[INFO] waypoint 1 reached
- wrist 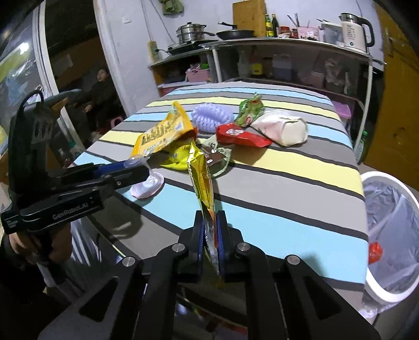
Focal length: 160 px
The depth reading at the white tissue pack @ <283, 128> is 7.5 inches.
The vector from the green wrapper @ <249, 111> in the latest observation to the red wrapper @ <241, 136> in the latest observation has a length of 3.2 inches.
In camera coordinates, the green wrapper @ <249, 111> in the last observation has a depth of 9.6 inches.
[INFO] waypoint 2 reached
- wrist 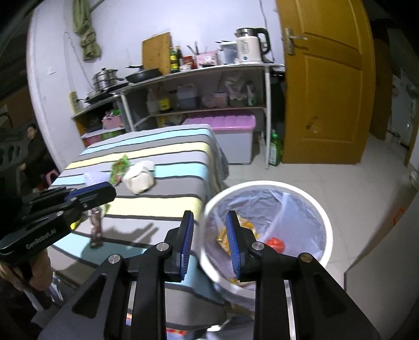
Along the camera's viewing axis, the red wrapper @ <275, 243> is 13.4 inches out.
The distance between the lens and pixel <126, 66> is 47.2 inches.
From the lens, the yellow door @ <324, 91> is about 29.6 inches away.
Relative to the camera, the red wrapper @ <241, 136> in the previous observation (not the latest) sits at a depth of 7.6 inches.
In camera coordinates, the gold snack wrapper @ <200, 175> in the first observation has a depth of 5.2 inches.
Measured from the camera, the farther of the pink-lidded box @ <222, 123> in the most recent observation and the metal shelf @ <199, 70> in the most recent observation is the pink-lidded box.
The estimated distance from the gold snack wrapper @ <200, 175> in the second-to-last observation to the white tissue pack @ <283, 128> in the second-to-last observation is 5.4 inches.
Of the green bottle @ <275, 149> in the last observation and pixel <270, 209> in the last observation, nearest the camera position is pixel <270, 209> in the last observation.
